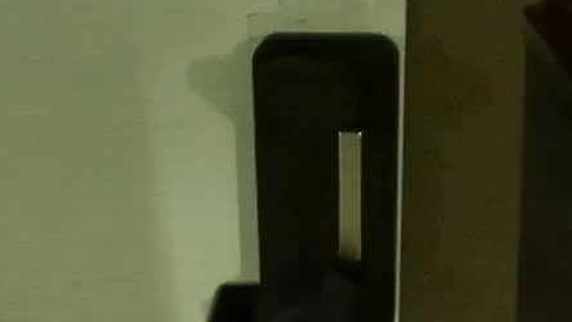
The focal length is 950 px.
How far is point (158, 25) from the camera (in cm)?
39.2
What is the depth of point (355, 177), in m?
0.398
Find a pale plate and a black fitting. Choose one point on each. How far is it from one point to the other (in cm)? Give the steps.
Pale plate: at (95, 48), depth ≈ 39.8 cm
Black fitting: at (300, 100), depth ≈ 38.1 cm
Offset in the image plane ≈ 9.0 cm
Depth offset = 39.8 − 38.1 = 1.7 cm
Straight-line distance = √(offset in the image plane² + depth offset²) = √(9.0² + 1.7²) = 9.2 cm
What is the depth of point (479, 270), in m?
0.427
